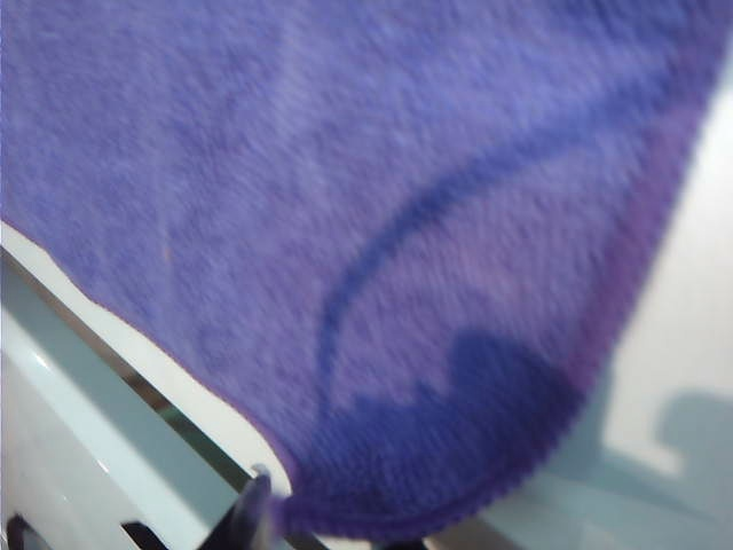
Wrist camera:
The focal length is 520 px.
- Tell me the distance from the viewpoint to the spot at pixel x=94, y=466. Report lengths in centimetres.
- 26.4 cm
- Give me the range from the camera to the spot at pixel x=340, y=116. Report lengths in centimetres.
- 8.2 cm
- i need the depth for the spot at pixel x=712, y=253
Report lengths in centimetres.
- 6.0 cm
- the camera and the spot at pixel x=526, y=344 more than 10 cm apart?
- No
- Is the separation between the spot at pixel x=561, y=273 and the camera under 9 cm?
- Yes
